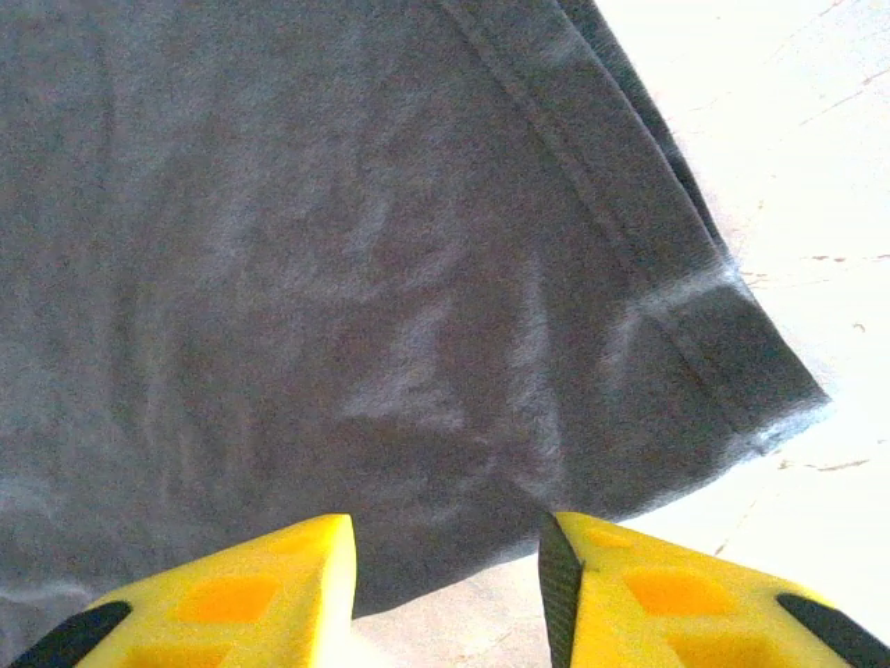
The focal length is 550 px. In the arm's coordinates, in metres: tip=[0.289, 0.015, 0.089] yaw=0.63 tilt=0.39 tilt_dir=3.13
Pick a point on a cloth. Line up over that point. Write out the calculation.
Cloth: at (384, 263)
Where the gripper would land: (526, 393)
Error right in the image ≈ -0.046 m
Error up in the image ≈ 0.039 m
Image right, in the arm's axes = (cos(yaw), sin(yaw)) = (cos(0.63), sin(0.63)) = (0.808, 0.589)
Image up, in the arm's axes = (-sin(yaw), cos(yaw)) = (-0.589, 0.808)
Move = error right * image right + error up * image up = -0.046 * (0.808, 0.589) + 0.039 * (-0.589, 0.808) = (-0.060, 0.004) m
New position = tip + move = (0.289, 0.015) + (-0.060, 0.004) = (0.229, 0.019) m
Distance to move = sqrt((-0.060)^2 + 0.004^2) = 0.060 m
Lined up to begin with (within 0.02 m)? 0.060 >= 0.02, so no
